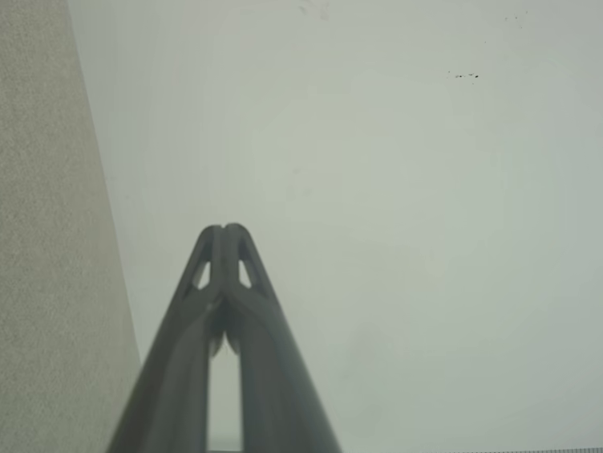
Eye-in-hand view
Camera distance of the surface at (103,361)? 0.356 metres
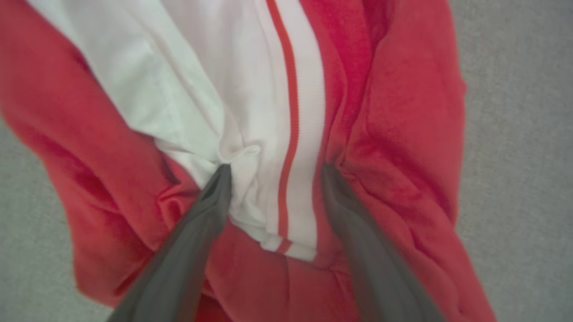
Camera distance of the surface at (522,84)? 0.099 metres
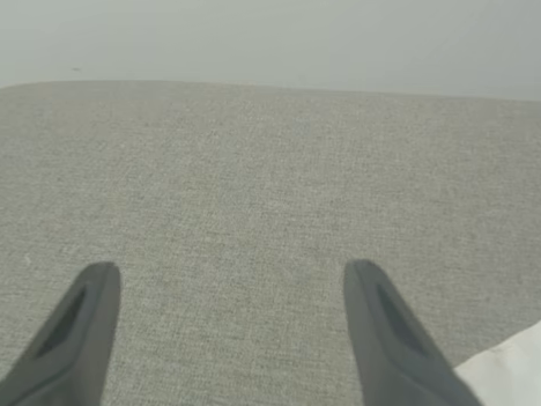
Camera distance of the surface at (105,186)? 0.318 metres
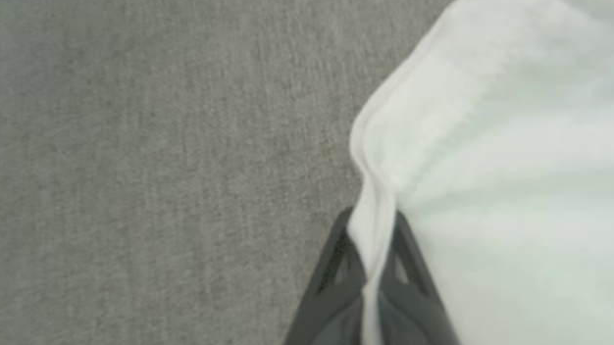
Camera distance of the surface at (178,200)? 0.115 metres
